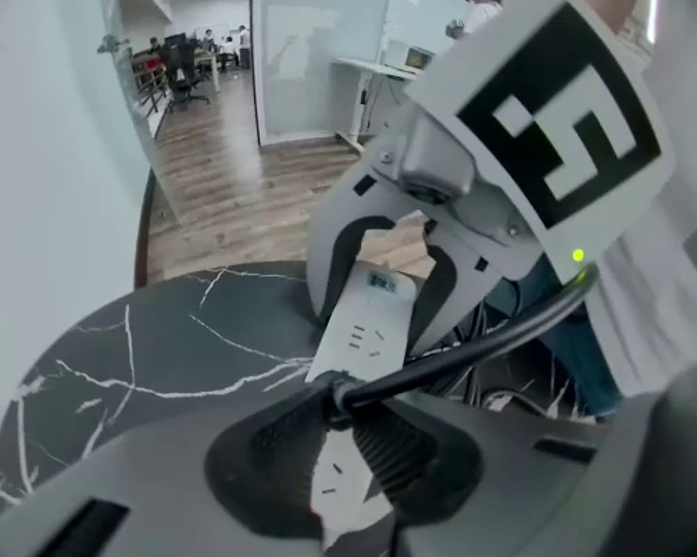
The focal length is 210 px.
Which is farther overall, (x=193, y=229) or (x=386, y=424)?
(x=193, y=229)

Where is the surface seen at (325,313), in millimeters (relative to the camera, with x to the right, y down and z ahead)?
(-17, 26, 156)

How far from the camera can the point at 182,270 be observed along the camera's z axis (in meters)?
0.921

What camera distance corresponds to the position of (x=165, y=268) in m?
0.901

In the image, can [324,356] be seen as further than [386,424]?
Yes

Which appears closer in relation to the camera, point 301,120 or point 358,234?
point 358,234

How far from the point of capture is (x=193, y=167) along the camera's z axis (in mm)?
1336

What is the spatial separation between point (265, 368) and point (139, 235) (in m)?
1.390

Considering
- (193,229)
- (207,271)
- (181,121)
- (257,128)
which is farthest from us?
(181,121)

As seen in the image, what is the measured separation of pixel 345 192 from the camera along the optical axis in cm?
10.8

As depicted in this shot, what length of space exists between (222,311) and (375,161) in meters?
0.154

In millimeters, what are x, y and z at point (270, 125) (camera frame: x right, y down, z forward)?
(-661, -1343, 1522)

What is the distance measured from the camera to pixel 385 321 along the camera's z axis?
0.482 feet

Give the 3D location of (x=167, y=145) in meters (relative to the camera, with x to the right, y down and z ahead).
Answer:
(-1.780, -1.363, 1.458)

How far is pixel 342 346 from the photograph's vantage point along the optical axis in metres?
0.130

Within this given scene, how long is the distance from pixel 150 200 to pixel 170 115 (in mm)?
2068

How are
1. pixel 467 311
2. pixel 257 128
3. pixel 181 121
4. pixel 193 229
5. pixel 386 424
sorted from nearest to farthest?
pixel 386 424
pixel 467 311
pixel 193 229
pixel 257 128
pixel 181 121

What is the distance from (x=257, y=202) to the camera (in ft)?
4.132

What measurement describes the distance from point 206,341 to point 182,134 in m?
2.728

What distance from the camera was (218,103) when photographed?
2.114 m

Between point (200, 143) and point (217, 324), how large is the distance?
231.9 cm

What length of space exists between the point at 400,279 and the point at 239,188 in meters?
1.525

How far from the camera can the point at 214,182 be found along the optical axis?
50.55 inches
